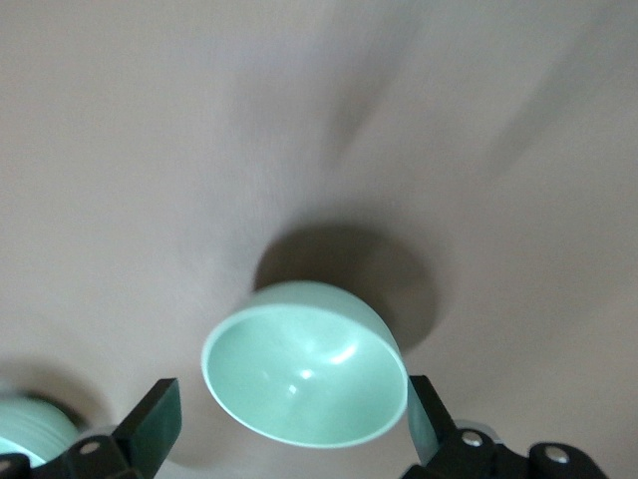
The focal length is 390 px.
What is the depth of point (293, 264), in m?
0.266
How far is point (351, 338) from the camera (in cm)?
26.8
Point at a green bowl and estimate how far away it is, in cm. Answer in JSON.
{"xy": [302, 364], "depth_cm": 28.3}
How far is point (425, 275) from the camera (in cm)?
25.7
